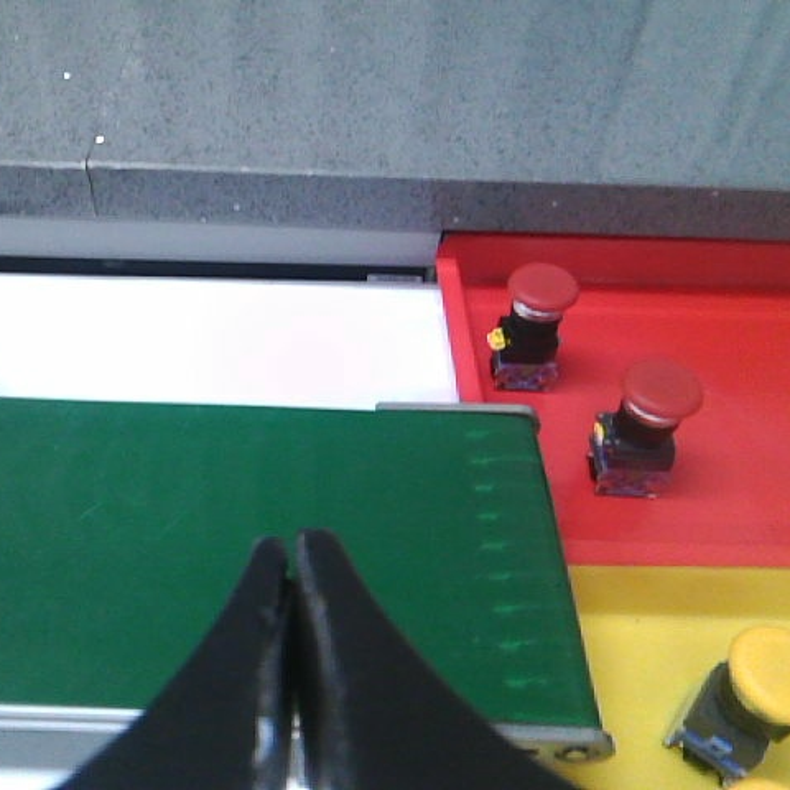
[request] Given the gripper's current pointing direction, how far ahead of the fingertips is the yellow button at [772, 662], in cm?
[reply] 14.5 cm
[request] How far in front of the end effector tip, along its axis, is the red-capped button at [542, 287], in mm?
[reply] 334 mm
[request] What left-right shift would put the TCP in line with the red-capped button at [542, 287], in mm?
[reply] right 139 mm
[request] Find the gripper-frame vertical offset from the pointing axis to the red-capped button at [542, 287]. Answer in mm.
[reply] down 39 mm
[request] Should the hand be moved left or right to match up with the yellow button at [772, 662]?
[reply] right
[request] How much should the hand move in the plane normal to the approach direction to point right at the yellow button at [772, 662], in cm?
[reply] right 17.8 cm, down 13.4 cm
